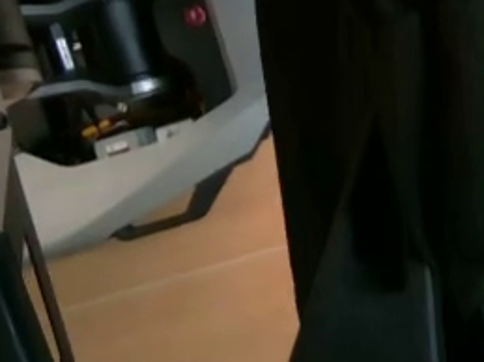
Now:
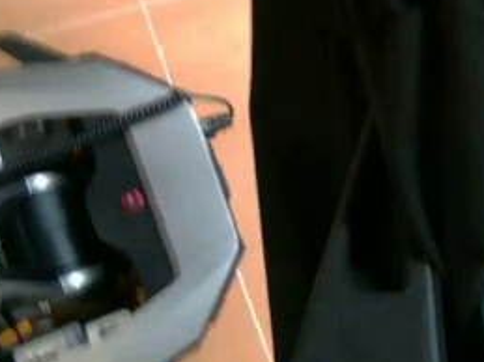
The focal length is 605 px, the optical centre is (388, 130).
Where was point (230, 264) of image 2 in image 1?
hidden
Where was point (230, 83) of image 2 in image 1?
out of view
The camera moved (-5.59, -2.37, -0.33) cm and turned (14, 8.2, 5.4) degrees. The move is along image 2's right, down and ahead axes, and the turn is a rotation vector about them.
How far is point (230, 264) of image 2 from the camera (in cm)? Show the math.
In image 1: hidden, so can't triangulate
Depth by eye ≈ 99.4 cm
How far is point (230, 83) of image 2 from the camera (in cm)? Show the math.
In image 1: out of view, so can't triangulate
Depth by eye ≈ 115.7 cm
